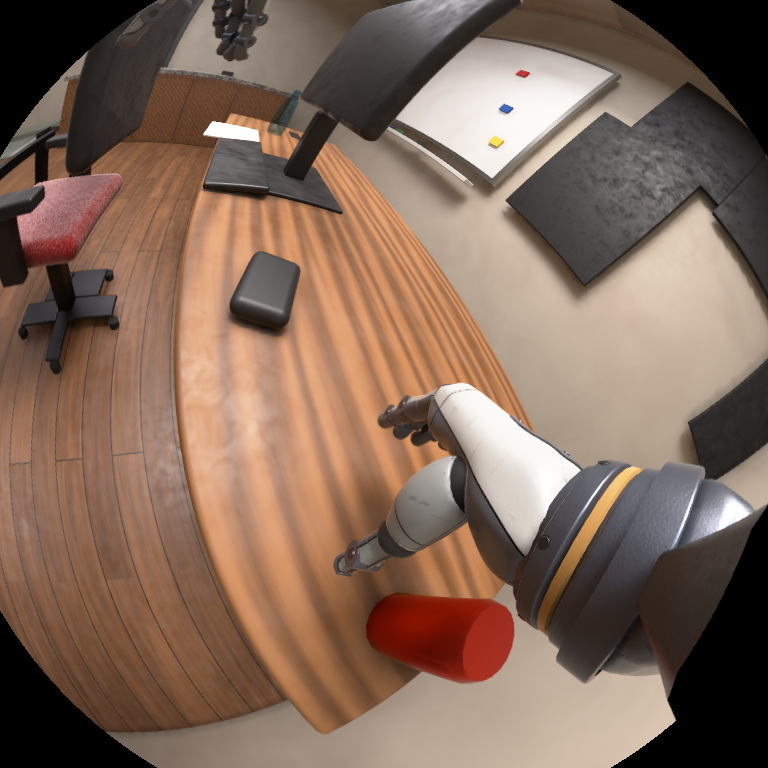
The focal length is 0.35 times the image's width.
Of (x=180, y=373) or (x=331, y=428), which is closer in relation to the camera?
(x=180, y=373)

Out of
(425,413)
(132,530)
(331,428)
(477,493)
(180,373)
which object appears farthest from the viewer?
(132,530)

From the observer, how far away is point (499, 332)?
1.251 meters

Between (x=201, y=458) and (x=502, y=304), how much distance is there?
135.8 centimetres

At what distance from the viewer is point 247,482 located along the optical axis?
21.0cm

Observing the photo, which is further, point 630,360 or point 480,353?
point 630,360

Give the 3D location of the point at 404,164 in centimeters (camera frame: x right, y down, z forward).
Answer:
(15.6, -167.2, 156.6)

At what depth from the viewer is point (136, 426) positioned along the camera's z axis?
0.649 m

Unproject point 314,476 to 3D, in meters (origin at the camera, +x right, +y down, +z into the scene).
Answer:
(-0.070, 0.093, 0.252)

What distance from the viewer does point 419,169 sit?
1.476 m

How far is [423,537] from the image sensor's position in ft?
0.313

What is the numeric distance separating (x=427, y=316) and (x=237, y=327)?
39.5 cm

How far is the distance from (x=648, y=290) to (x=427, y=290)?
39.25 inches

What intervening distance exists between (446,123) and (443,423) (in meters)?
2.088

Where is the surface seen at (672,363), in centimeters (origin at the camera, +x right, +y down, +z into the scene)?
(116.4, -8.3, 62.9)

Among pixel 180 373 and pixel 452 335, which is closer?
pixel 180 373

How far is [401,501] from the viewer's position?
101mm

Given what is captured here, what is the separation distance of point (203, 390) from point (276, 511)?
136mm

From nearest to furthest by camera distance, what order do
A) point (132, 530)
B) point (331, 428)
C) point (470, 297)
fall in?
point (331, 428)
point (132, 530)
point (470, 297)

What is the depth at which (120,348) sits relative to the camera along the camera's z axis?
27.55 inches

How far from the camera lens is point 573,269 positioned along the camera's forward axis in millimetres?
877

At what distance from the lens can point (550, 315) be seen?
1044 mm

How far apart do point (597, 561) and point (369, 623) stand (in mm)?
257
